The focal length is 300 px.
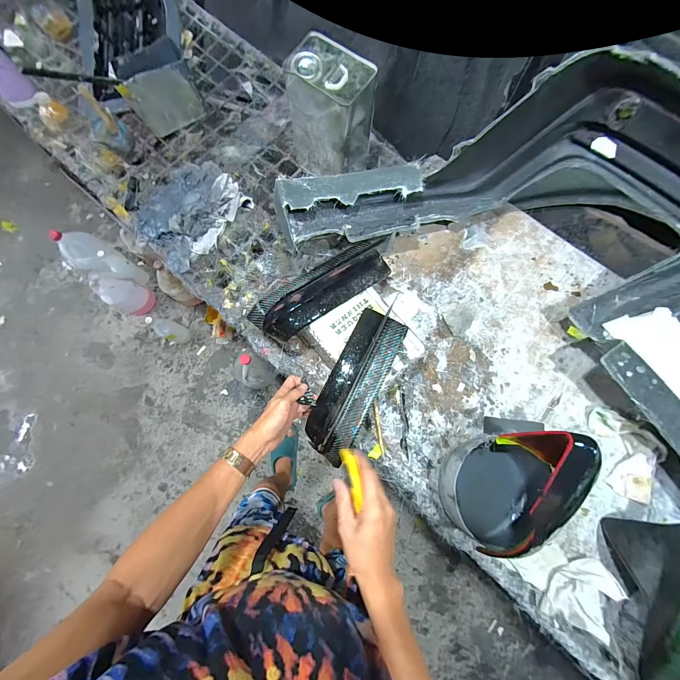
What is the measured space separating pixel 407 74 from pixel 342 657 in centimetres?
168.4

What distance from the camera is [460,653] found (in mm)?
1086

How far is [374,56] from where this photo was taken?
4.022ft

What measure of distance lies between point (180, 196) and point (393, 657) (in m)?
0.935

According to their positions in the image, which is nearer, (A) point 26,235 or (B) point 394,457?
(B) point 394,457

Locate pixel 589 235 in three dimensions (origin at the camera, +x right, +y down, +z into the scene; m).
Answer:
(1.022, -0.428, 1.241)

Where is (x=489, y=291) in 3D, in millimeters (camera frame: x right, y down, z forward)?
(341, -111, 689)

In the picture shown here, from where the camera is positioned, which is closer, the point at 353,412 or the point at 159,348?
the point at 353,412

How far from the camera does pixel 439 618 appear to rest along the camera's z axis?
1.117 metres

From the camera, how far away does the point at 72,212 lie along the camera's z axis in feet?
5.068

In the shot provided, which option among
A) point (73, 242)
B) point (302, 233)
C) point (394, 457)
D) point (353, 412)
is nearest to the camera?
point (353, 412)

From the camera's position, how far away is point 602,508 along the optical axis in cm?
57.3

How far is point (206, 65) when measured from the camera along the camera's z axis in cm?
85.8

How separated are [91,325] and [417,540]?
1718 millimetres

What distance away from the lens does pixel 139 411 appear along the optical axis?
53.10 inches

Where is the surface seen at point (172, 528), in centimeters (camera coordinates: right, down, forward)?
(-20.7, 23.3, 37.4)

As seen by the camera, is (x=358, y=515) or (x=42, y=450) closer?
(x=358, y=515)

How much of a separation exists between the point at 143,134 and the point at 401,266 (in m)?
0.751

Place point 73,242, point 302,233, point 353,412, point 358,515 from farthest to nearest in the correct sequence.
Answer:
point 73,242 > point 302,233 > point 353,412 > point 358,515

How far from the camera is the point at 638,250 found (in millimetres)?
1144

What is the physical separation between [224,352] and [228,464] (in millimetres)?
1026

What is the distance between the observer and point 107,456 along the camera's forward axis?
1.305 m

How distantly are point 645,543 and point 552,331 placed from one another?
1.284 feet
